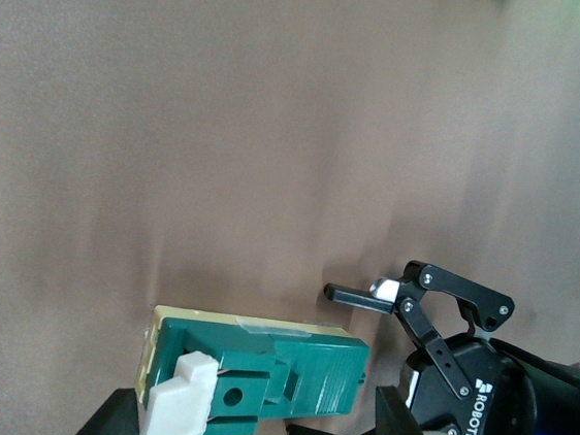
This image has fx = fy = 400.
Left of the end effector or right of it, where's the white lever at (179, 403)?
left
